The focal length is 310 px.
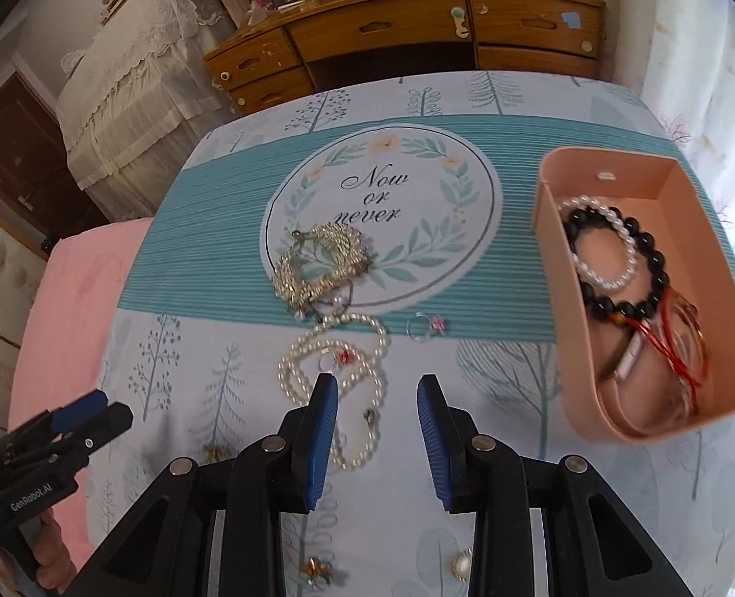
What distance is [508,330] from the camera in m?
0.170

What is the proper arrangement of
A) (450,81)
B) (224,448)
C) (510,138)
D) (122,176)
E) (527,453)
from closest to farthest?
(527,453) → (224,448) → (510,138) → (450,81) → (122,176)

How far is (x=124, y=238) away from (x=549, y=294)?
3.111 feet

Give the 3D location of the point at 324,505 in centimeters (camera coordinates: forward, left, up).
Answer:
(15.5, 2.6, -12.3)

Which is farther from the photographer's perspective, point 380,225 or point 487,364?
point 380,225

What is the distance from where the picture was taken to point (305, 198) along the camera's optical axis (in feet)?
0.888

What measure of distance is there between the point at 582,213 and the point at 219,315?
288mm

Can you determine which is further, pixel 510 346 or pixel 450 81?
pixel 450 81

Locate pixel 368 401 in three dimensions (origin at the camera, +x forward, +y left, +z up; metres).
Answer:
(0.177, 0.000, -0.061)

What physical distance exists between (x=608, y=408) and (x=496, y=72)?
0.386 m

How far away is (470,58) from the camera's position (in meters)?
0.627

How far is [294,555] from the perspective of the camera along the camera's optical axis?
0.473 ft

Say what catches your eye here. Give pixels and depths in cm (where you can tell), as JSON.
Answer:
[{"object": "small ring", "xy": [426, 325]}, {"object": "pearl earring", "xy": [461, 565], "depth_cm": 11.8}, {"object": "pearl necklace", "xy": [333, 366]}, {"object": "pink tray", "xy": [719, 412]}, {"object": "gold brooch", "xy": [315, 570], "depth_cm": 13.6}]

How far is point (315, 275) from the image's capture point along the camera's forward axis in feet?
0.752

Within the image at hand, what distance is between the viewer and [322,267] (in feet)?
0.756

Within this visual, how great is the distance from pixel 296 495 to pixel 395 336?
0.134 meters

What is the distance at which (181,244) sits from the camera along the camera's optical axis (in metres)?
0.309

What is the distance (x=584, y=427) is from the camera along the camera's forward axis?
12.1 centimetres
